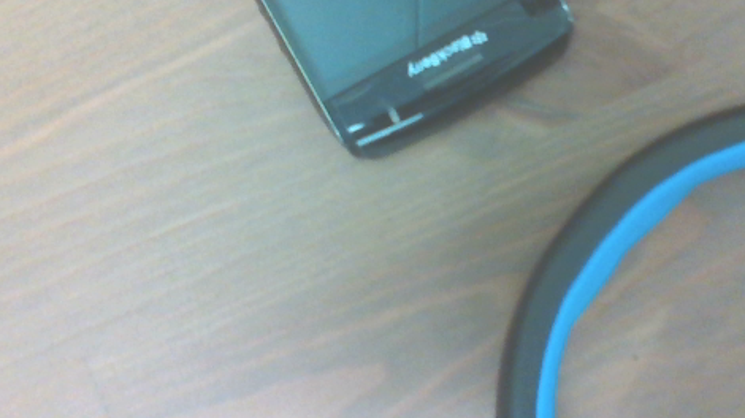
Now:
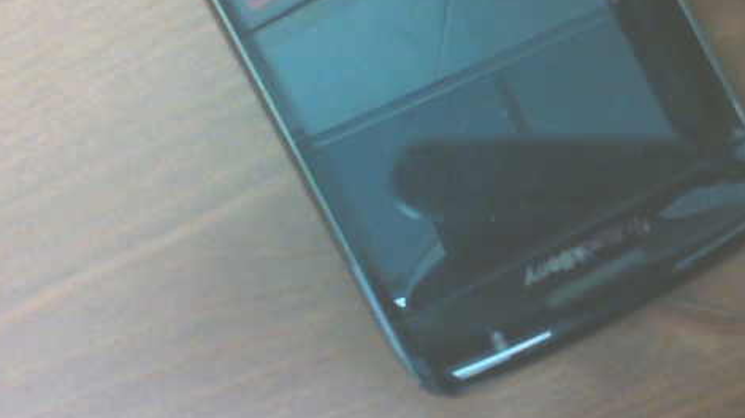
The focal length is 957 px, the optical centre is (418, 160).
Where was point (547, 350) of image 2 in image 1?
[428, 126]
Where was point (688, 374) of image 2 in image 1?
[524, 151]
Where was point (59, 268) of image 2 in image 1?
[102, 85]
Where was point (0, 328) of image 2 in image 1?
[63, 125]
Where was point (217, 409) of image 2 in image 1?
[210, 178]
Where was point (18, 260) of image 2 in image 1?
[74, 80]
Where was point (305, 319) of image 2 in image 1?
[268, 117]
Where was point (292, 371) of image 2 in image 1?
[259, 152]
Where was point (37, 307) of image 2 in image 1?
[87, 111]
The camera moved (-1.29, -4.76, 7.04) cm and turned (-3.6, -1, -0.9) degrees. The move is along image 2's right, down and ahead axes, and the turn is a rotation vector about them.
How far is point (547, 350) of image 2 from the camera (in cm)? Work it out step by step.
Same point in image 1: (428, 126)
Lens distortion: small
Without the rotation = (428, 126) rotated by (3.6, 1, 0.9) degrees = (446, 66)
Disparity in y = 66 - 350 = -284 px
Pixels from centre = 66 - 160 = -94 px
Depth = (focal length * move down - pixels from centre * move ahead) / disparity = (957 * (-4.76) - (-94) * 7.04) / (-284) = (-4555.32 - (-661.76)) / (-284) = -3893.56 / (-284) = 13.7 cm
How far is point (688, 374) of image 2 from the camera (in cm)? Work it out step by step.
Same point in image 1: (524, 151)
Lens distortion: small
Without the rotation = (524, 151) rotated by (3.6, 1, 0.9) degrees = (542, 92)
Disparity in y = 92 - 374 = -282 px
Pixels from centre = 92 - 160 = -68 px
Depth = (focal length * move down - pixels from centre * move ahead) / disparity = (957 * (-4.76) - (-68) * 7.04) / (-282) = (-4555.32 - (-478.72)) / (-282) = -4076.6 / (-282) = 14.5 cm
